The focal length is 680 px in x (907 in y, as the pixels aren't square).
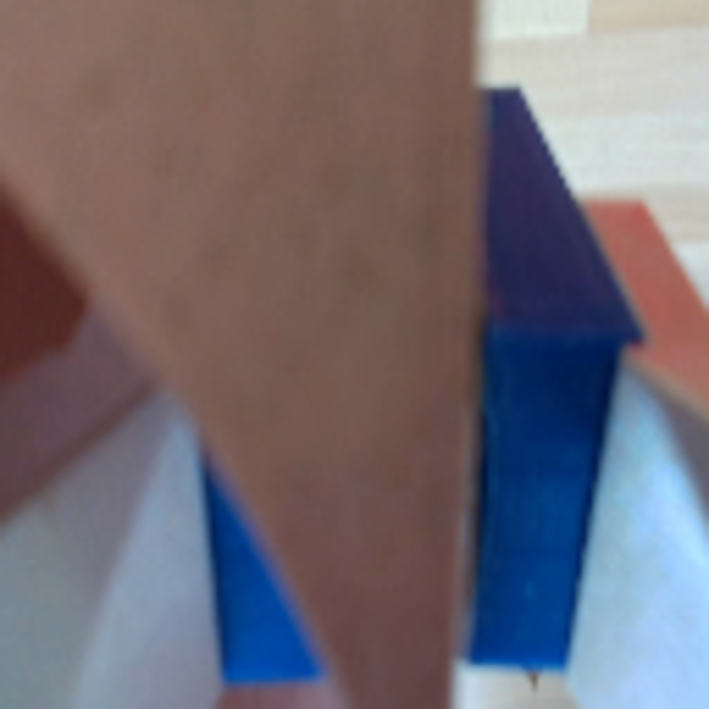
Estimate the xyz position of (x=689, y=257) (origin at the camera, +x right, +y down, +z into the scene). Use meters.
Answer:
(0.185, -0.040, 0.383)

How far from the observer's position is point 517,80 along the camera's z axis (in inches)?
12.42

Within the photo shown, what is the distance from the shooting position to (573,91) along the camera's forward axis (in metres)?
0.320

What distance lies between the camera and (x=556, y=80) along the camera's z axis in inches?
12.45

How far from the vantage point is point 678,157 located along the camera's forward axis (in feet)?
1.130

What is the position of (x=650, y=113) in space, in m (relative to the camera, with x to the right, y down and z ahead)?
(0.141, -0.085, 0.329)

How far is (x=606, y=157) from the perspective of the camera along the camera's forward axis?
0.342 meters

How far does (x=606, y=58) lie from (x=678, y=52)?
33 millimetres

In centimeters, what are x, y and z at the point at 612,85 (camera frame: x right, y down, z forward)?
(11.9, -9.3, 32.0)

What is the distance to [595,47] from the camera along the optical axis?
0.308 metres

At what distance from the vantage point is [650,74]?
31.7 cm

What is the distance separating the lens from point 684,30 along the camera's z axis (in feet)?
1.001

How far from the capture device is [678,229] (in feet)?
1.217
